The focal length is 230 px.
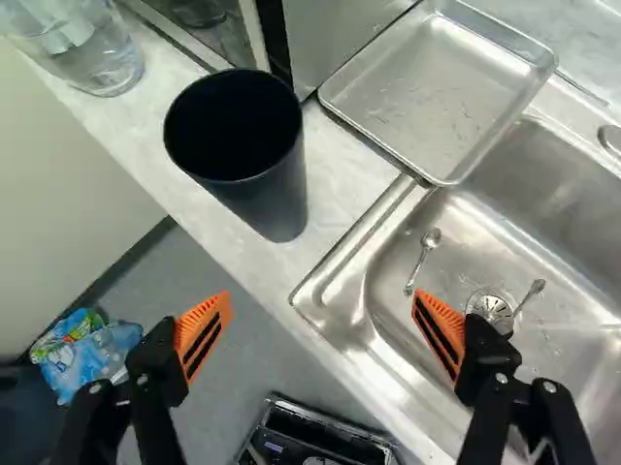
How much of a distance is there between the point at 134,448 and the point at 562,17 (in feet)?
5.987

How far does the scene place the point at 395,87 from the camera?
0.356 m

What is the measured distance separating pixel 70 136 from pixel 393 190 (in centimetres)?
94.8

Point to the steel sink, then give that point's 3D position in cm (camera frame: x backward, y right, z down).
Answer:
(559,300), at (-46.1, 49.2, 11.8)

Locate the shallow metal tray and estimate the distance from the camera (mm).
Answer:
(437, 97), 350 mm

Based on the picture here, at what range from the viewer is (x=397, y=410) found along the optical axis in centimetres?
24.9

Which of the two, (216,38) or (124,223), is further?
(124,223)

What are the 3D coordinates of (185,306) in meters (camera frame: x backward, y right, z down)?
(-1.092, -0.633, 0.301)

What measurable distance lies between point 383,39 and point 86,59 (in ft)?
1.435

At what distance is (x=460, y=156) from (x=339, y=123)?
177mm

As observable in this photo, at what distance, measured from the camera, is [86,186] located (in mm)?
797

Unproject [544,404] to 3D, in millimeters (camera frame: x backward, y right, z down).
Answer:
(-91, 93, 67)

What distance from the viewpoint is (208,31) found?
27.0 centimetres

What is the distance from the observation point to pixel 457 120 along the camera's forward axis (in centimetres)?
33.6

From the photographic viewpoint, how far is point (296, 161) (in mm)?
154

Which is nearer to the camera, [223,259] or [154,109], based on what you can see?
[223,259]

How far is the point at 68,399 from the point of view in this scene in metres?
0.887

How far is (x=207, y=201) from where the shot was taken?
31.6cm

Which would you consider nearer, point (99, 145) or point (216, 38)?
point (216, 38)
